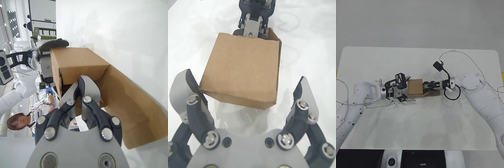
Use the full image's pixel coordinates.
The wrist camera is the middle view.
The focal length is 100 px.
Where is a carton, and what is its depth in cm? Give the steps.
Pixel: (243, 65)
Edge pixels: (208, 59), (278, 71)
Apparent size = √((278 - 208)² + (71 - 59)²) = 71 px
True size ≈ 7.8 cm
Distance from the camera = focal length · true size / apparent size = 100 · 7.8 / 71 = 11.0 cm
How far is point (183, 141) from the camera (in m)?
0.070
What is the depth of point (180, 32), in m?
0.241
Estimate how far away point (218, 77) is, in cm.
10.3
